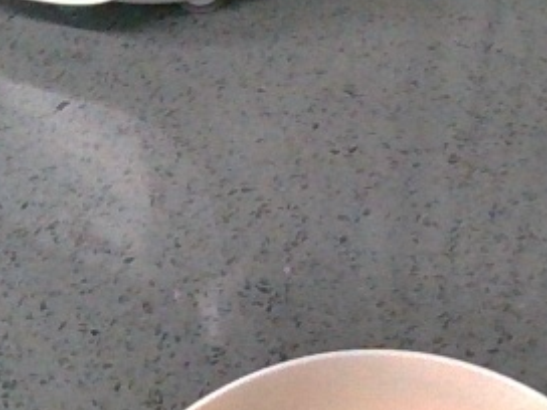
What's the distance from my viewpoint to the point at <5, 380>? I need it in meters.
Somewhere near 0.227 meters.
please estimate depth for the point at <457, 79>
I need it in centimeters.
It's about 31.0 centimeters away.
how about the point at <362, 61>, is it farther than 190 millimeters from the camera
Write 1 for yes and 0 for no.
1
